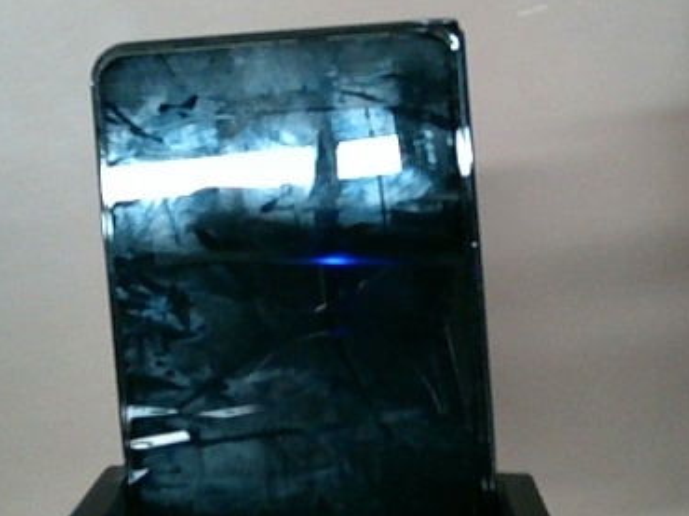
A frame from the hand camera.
I'm trying to figure out if point (533, 505) or point (565, 330) is closer to the camera. Which? Answer in a sentence.
Checking point (533, 505) against point (565, 330), the one with less depth is point (533, 505).
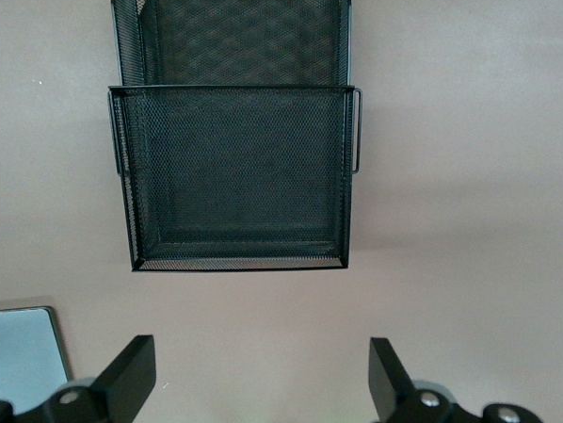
I'm trying to figure out if point (255, 288) or point (236, 88) is closer to the camera. Which? Answer in a sentence.
Checking point (255, 288) against point (236, 88), the one with less depth is point (236, 88).
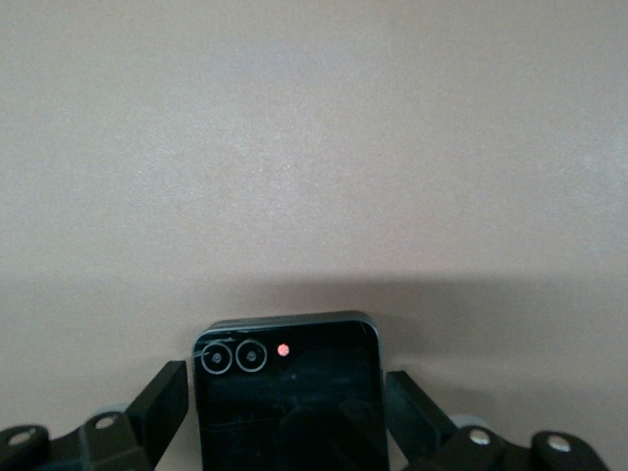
I'm trying to figure out if point (48, 345) or point (37, 455) is closer to the camera. Which? Answer in a sentence.
Checking point (48, 345) against point (37, 455), the one with less depth is point (37, 455).
